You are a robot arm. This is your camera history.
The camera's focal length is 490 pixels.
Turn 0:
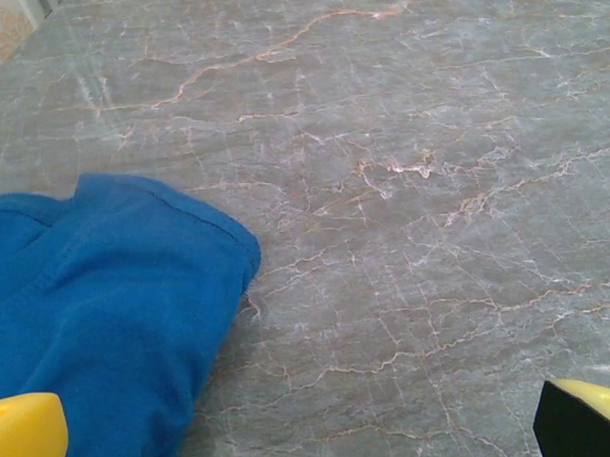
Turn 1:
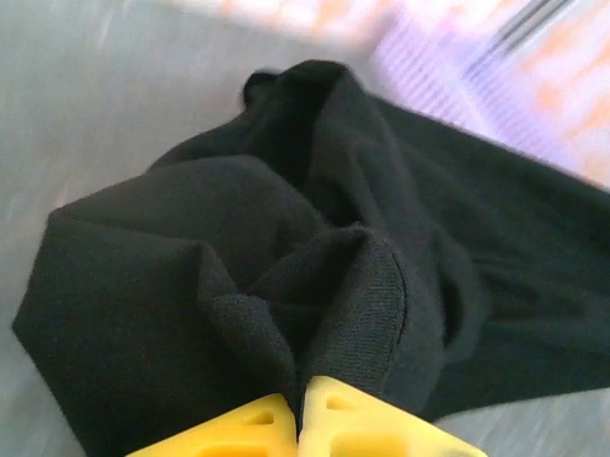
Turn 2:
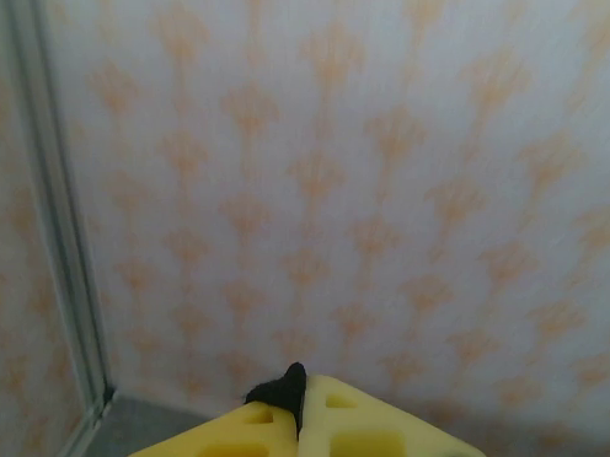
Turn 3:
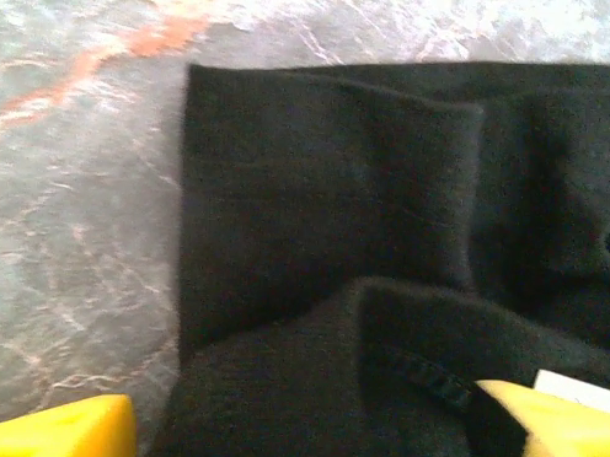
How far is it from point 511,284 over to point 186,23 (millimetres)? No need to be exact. 92
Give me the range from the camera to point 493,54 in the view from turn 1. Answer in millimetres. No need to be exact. 819
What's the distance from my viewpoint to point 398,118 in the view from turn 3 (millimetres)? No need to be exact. 92
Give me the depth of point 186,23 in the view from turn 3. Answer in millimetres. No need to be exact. 97
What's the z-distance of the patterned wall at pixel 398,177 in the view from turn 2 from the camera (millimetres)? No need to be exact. 483
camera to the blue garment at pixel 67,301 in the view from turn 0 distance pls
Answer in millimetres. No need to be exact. 169
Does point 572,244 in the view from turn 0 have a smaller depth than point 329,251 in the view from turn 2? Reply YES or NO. YES.
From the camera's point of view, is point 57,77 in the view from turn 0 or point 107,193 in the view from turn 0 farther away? point 57,77 in the view from turn 0
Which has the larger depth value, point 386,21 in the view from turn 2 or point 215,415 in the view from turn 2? point 215,415 in the view from turn 2
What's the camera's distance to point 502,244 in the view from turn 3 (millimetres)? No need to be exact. 112
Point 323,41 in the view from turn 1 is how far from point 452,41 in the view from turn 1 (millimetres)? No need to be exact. 245
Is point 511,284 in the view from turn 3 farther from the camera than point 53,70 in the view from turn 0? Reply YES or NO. NO.
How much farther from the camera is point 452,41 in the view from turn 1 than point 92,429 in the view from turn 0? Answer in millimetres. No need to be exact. 641
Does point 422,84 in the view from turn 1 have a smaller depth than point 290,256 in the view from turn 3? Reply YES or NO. NO.
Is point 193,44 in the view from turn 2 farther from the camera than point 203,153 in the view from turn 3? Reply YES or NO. YES.
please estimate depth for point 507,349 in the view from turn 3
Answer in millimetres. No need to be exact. 93
